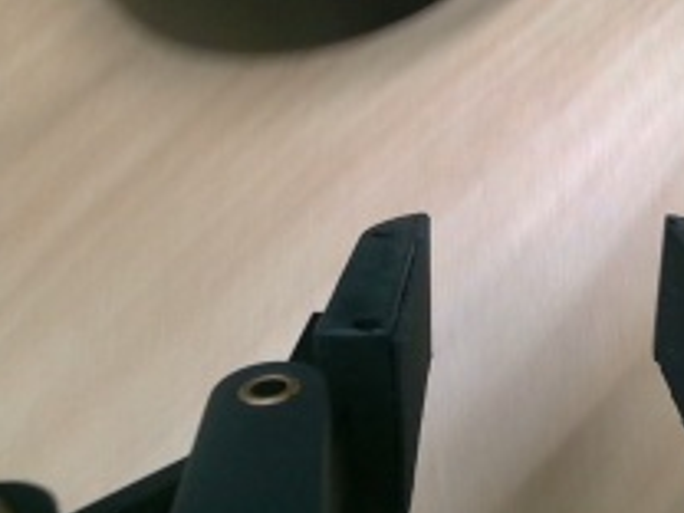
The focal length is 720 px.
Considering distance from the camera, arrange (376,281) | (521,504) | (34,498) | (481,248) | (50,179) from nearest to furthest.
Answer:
(34,498)
(376,281)
(521,504)
(481,248)
(50,179)

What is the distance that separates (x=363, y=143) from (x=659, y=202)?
7.4 cm

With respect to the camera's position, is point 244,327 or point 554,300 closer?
point 554,300

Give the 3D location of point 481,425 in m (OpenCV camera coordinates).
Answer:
(0.028, 0.034, 0.140)

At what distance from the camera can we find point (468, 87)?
0.179 m

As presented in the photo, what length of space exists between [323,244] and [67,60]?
0.363 feet

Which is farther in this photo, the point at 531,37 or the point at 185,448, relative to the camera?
the point at 531,37

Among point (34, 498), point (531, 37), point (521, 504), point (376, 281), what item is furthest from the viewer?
point (531, 37)

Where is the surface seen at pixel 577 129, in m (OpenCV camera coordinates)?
(0.056, -0.030, 0.164)

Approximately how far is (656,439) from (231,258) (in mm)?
104

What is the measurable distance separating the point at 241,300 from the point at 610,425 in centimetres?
8.7

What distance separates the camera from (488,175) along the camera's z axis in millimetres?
166

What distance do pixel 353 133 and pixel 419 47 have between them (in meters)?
0.031

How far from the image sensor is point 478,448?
13.9 cm

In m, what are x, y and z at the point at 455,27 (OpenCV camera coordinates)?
(0.031, -0.062, 0.190)

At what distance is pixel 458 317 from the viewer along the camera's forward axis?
152mm

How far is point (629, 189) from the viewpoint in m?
0.153

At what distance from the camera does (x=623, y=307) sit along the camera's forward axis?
0.463 ft

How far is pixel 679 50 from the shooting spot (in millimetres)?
164

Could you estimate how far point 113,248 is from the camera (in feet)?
0.624

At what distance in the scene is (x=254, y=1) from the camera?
0.187 meters

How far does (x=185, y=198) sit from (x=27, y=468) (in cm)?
6.9

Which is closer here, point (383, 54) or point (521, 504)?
point (521, 504)
